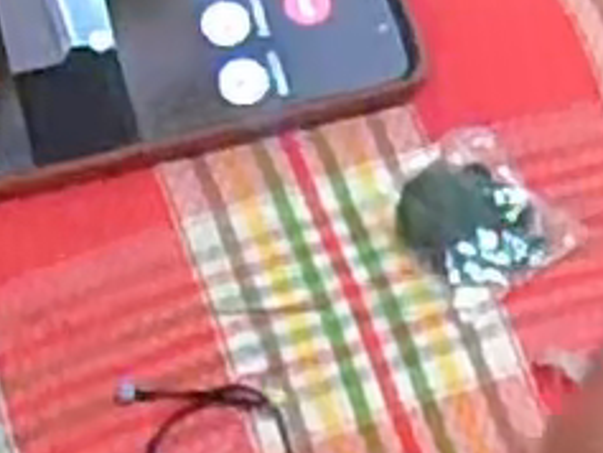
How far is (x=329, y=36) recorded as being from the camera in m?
0.536

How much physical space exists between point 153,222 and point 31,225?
0.127ft

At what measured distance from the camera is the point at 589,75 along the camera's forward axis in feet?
1.815

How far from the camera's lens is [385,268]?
504 mm

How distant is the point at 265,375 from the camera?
0.484 m

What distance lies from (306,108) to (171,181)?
5.0 cm

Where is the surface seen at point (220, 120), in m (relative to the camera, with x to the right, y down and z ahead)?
(-0.026, -0.034, 0.526)

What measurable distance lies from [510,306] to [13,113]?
169mm

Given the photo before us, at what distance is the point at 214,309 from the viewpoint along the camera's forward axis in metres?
0.496

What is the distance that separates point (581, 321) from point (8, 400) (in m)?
0.175

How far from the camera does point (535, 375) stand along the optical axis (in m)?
0.493

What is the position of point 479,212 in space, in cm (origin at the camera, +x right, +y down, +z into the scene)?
(5.6, -0.4, 51.3)

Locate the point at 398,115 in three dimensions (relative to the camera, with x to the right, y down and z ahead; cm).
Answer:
(3.1, -3.6, 52.7)

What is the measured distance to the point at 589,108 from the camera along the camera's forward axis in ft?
1.787

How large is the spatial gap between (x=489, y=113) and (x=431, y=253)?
5.7 cm

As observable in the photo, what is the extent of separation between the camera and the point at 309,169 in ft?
1.707

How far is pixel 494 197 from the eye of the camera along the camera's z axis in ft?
1.694

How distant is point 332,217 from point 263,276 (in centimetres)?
2.9
